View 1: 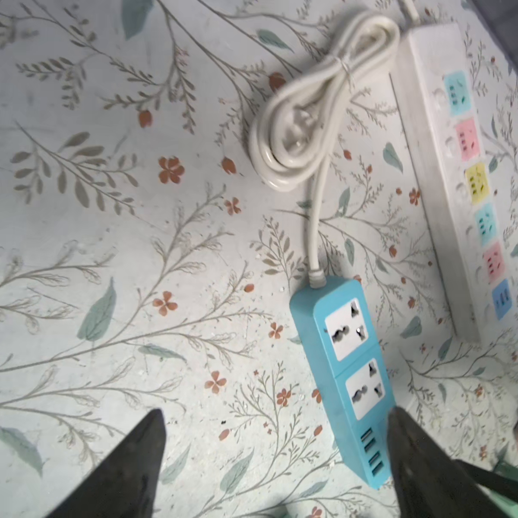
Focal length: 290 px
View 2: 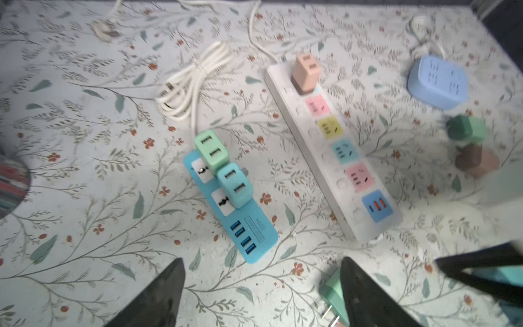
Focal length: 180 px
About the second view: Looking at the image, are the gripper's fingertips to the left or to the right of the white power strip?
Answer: left
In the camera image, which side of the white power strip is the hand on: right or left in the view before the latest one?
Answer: left
